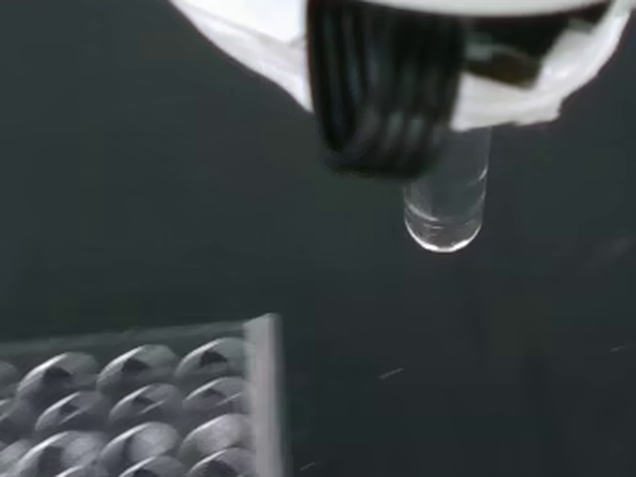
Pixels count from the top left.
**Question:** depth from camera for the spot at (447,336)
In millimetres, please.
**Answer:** Approximately 443 mm.

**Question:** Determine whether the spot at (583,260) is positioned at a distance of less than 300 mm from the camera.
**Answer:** No

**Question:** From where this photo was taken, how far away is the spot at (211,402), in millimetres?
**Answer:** Its depth is about 419 mm.

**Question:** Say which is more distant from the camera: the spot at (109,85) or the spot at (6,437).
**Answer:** Probably the spot at (109,85).

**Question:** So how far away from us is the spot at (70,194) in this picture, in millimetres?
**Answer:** Depth: 455 mm.

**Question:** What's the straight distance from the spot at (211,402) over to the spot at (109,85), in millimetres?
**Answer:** Around 148 mm, point to point.

